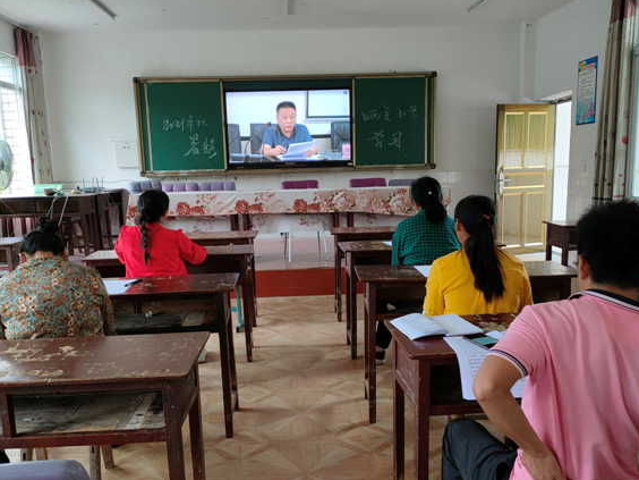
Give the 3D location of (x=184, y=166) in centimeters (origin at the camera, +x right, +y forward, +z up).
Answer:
(-192, 694, 104)

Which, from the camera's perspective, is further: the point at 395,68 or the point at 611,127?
the point at 395,68

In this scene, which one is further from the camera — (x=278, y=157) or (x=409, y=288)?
(x=278, y=157)

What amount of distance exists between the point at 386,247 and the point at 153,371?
2.13 m

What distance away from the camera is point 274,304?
435cm

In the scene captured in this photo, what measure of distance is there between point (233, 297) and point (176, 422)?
3396 mm

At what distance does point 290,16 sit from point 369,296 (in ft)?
16.4

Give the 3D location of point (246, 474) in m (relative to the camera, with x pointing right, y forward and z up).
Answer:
(-0.29, 1.93, -0.93)

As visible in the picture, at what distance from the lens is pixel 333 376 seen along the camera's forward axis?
9.32 ft

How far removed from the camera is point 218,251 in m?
3.17

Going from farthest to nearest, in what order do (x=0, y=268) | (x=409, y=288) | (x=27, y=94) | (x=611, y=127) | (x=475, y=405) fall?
1. (x=27, y=94)
2. (x=611, y=127)
3. (x=0, y=268)
4. (x=409, y=288)
5. (x=475, y=405)

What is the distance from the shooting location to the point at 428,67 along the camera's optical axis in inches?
276

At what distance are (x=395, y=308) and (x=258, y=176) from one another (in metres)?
4.71

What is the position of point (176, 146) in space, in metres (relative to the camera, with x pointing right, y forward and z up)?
(-2.02, 6.90, 1.31)

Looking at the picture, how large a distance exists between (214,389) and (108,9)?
16.3 ft

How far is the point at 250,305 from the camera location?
377 cm

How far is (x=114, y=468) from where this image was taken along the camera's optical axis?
199 centimetres

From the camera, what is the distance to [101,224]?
19.7 feet

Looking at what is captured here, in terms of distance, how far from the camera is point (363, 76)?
6.87m

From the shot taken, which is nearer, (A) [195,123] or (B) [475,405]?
(B) [475,405]

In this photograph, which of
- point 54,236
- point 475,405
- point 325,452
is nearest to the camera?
point 475,405

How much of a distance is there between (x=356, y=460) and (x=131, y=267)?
163cm

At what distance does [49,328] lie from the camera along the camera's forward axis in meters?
1.66
